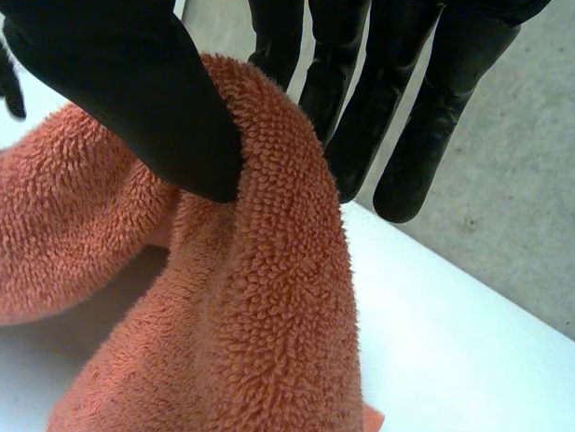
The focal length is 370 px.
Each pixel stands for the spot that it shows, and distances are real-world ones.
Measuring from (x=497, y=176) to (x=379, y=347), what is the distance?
33.8 cm

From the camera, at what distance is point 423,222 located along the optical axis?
64.6cm

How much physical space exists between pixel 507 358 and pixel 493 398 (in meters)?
0.084

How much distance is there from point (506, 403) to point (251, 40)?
0.767 m

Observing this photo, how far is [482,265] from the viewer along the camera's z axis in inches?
23.75

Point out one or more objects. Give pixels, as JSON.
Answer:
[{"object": "towel", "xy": [269, 309]}]

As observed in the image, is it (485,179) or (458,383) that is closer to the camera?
(458,383)

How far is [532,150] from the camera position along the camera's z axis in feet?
1.755

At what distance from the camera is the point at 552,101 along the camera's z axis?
20.13 inches

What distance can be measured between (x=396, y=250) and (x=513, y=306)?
0.199 metres

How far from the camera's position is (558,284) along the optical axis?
548 millimetres

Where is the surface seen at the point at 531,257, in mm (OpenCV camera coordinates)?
(373, 64, 561)

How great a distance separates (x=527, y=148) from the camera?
0.538 metres

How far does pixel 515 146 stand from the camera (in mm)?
546

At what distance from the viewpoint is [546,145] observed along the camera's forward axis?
0.524 meters

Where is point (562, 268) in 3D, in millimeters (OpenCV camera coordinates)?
(405, 77, 541)

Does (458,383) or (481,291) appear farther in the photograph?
(481,291)
